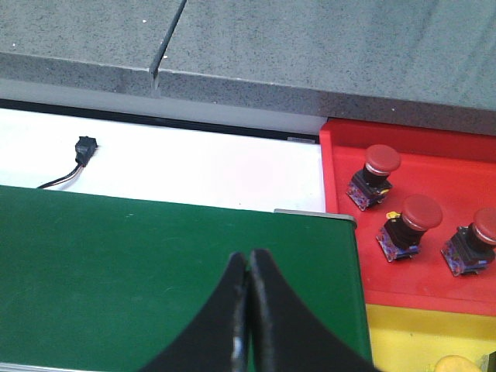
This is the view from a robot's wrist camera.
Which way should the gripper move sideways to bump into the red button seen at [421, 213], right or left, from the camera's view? right
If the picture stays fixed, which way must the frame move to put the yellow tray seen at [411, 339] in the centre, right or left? right
